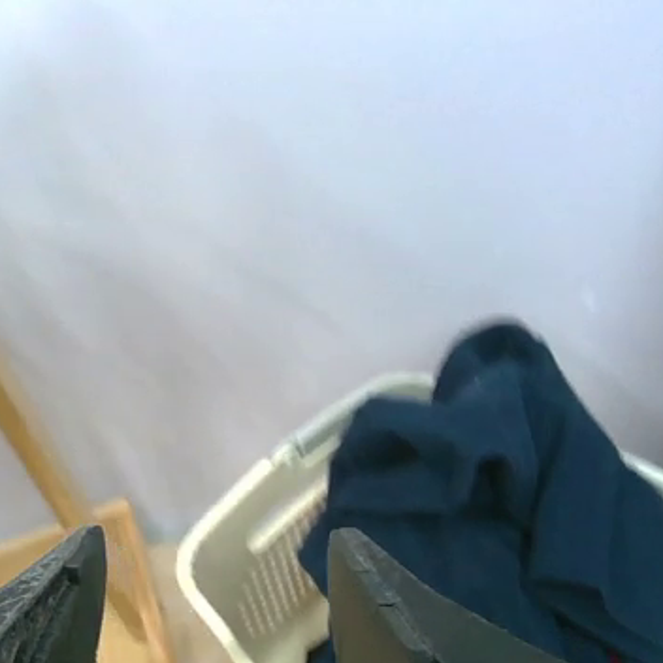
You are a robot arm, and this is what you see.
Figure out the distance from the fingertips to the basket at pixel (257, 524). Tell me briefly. The gap from the gripper tips to the basket at pixel (257, 524) is around 41.5 cm.
